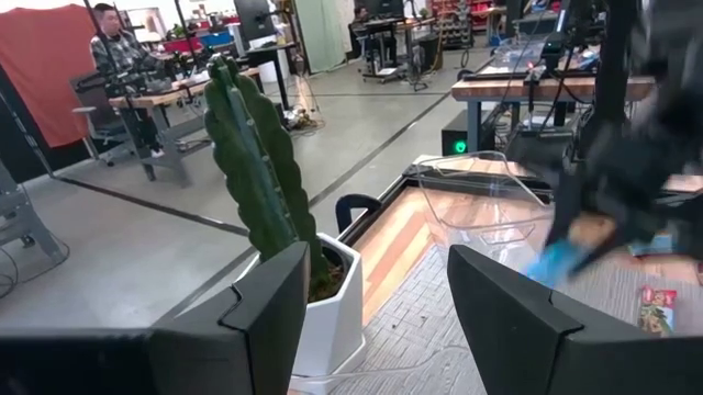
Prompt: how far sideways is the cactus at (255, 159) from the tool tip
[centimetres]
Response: The lateral move that lines the hand up with the cactus at (255, 159) is 9.5 centimetres left.

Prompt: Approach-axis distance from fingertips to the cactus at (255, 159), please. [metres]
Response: The fingertips would draw level with the cactus at (255, 159) after a forward move of 0.202 metres.

